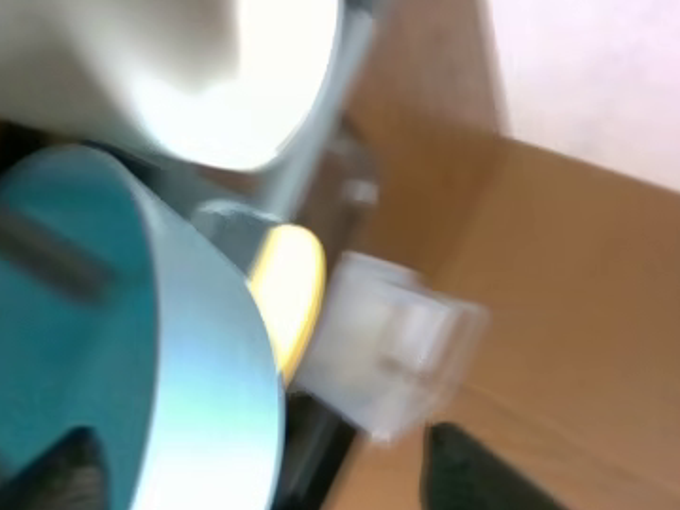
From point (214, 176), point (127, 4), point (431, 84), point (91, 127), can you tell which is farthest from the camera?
point (431, 84)

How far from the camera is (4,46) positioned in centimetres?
11.7

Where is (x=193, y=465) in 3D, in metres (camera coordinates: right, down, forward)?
(-0.026, 0.038, 0.108)

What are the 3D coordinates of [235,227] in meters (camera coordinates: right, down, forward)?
(-0.032, -0.008, 0.185)

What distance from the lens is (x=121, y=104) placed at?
0.119m

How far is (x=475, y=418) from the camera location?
3.379ft

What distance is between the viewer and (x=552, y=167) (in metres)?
1.050

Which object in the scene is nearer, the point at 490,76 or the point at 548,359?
the point at 490,76

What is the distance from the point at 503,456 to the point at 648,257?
1.231 feet

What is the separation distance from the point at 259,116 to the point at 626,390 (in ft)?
3.174

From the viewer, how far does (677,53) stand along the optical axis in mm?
590

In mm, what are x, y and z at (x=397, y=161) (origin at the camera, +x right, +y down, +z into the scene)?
(52, -88, 589)

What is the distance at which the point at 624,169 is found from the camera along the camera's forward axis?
98.7 cm

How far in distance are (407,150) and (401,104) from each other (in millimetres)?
70

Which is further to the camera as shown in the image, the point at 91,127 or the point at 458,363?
the point at 458,363

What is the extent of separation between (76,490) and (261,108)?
0.301 feet

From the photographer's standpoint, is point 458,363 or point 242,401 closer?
point 242,401

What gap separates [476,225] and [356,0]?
0.919 meters

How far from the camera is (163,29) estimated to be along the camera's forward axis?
0.114m

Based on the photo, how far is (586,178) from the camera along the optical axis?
1.032 meters

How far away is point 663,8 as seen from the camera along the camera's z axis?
52.8 centimetres

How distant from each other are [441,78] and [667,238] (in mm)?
564

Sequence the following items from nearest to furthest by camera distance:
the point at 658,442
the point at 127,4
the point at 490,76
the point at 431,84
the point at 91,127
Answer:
1. the point at 127,4
2. the point at 91,127
3. the point at 431,84
4. the point at 490,76
5. the point at 658,442
